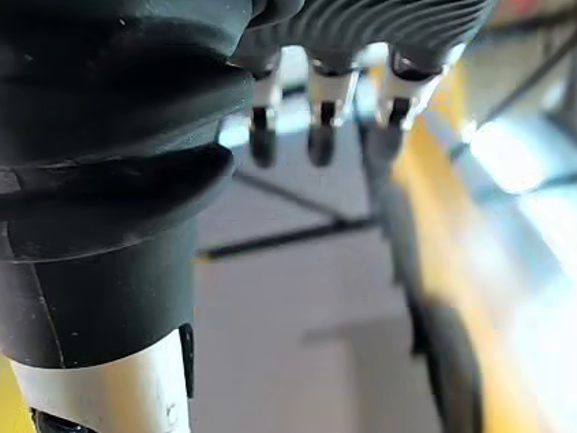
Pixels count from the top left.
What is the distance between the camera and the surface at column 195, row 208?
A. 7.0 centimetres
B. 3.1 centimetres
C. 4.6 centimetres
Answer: A
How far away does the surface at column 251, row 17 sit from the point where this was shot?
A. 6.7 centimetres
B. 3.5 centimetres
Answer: A
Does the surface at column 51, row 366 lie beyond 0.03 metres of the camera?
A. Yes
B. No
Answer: A
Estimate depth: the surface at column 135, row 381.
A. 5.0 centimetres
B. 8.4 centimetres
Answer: B
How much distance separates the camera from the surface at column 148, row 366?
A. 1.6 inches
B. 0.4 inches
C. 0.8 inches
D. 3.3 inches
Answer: D
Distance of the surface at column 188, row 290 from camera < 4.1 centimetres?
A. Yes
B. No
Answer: B
